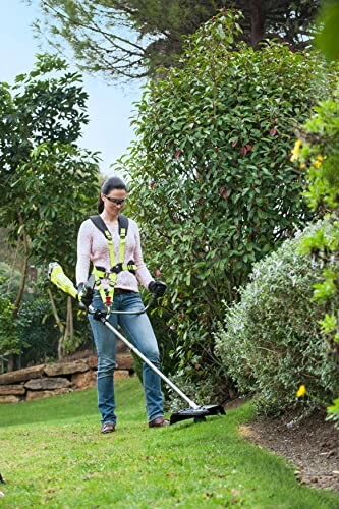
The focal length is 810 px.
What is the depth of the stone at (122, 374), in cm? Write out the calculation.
Edge pixels: (114, 375), (128, 374)
Real size ≈ 24.2 cm
Size in the image = sqrt((128 - 114)^2 + (375 - 374)^2) = 14 px
Distance = focal length * real size / size in the image = 810 * 24.2 / 14 = 1400.1 cm
